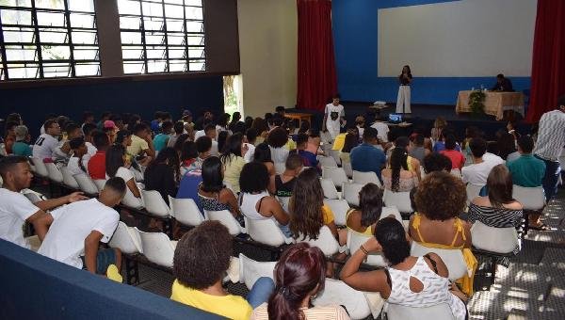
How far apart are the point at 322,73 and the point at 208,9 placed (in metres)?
4.07

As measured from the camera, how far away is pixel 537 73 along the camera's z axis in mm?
10055

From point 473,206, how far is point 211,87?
33.4ft

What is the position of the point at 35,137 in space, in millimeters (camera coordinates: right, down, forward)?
(-5222, -467, 9875)

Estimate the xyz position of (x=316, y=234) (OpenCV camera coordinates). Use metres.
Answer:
(0.26, 0.57, 3.55)

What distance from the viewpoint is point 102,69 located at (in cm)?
1063

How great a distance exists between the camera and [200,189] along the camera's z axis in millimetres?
4227

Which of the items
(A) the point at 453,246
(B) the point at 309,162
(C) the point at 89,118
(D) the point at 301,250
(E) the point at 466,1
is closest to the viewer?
(D) the point at 301,250

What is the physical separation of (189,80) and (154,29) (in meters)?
1.60

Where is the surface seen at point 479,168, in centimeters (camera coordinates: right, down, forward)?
(206, 9, 488)

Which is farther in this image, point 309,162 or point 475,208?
point 309,162

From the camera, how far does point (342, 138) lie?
23.0 ft

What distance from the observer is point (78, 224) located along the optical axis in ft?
9.49

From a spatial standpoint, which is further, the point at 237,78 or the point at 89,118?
the point at 237,78

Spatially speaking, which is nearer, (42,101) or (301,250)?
(301,250)

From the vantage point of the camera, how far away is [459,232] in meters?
3.06

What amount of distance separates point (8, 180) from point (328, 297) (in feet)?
7.81

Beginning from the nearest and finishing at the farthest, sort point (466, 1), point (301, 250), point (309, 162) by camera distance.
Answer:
point (301, 250) → point (309, 162) → point (466, 1)

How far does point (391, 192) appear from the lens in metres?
4.78

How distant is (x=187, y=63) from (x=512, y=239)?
10275 millimetres

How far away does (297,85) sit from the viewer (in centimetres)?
1545

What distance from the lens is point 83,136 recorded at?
6820 millimetres

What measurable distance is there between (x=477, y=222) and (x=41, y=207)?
3.44m
